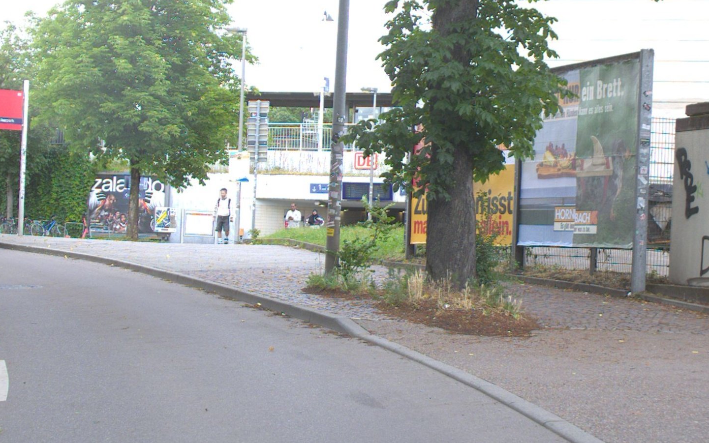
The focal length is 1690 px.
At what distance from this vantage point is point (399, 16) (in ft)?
67.2

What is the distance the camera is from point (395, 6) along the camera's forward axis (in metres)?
20.3

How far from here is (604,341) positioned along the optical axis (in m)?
17.2

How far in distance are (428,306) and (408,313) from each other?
31cm

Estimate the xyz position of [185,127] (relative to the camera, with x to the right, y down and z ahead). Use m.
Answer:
(-5.36, -2.98, 53.46)

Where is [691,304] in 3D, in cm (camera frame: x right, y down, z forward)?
(420, 102, 2106)

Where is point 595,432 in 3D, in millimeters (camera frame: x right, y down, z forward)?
(1532, 1334, 10744)

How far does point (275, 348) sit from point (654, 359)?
3.75 m

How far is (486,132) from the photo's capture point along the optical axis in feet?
63.6

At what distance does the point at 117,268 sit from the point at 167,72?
23.3 metres

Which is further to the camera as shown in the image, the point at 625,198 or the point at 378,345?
the point at 625,198

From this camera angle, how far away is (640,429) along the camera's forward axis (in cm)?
1101

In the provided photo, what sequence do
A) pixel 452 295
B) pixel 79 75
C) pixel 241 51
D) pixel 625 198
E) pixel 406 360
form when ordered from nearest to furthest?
1. pixel 406 360
2. pixel 452 295
3. pixel 625 198
4. pixel 79 75
5. pixel 241 51

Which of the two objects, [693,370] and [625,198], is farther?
[625,198]

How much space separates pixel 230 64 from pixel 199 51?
66.8 inches

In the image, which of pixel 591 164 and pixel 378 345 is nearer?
pixel 378 345

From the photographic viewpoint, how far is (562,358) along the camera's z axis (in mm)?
15466

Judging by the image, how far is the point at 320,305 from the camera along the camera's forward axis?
2074 centimetres

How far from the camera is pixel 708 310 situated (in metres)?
20.8

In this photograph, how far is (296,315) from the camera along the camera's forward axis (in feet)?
67.5

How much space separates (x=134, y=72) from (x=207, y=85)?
2725mm

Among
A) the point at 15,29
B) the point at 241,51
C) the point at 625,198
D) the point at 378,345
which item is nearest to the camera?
the point at 378,345

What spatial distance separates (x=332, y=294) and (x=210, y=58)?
114 ft
